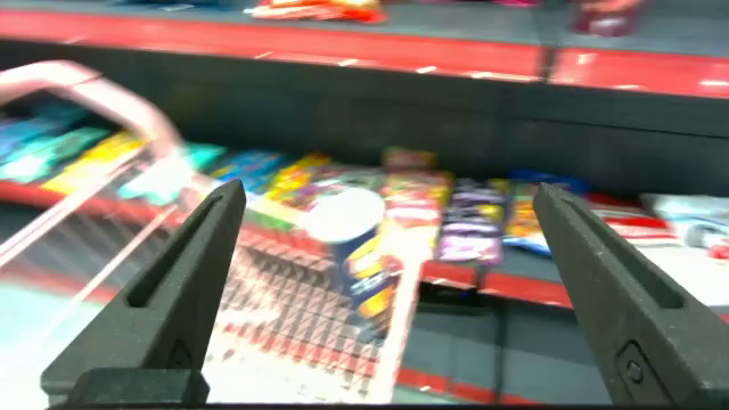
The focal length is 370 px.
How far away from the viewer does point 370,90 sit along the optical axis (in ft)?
2.668

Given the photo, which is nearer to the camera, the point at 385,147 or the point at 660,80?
the point at 660,80

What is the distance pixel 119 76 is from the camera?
947 millimetres

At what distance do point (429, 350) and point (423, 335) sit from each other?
44mm

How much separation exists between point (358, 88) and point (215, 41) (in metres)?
0.372

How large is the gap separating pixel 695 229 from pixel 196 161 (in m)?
1.087

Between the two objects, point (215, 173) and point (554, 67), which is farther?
point (215, 173)

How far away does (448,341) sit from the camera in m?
1.004

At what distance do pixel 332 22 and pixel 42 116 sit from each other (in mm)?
1110

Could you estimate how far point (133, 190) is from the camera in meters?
0.824

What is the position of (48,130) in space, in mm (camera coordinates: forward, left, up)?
(1025, 907, 229)

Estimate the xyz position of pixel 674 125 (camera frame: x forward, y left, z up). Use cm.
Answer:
(72.2, -61.3, 16.9)

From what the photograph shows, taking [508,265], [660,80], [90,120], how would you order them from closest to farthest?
1. [660,80]
2. [508,265]
3. [90,120]

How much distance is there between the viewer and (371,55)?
17.75 inches

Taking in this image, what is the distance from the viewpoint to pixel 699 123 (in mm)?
709

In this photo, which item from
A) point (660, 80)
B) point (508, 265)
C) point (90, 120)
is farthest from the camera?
point (90, 120)

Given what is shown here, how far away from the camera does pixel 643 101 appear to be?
70.5cm

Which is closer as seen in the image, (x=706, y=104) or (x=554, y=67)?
(x=554, y=67)

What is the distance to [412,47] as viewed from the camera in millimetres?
432

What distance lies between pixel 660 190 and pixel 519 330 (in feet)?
1.607

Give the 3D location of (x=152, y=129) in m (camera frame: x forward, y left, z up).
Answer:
(0.492, 0.291, 0.111)

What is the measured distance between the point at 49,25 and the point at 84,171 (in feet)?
1.402

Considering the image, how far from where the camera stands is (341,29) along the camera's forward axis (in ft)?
1.483
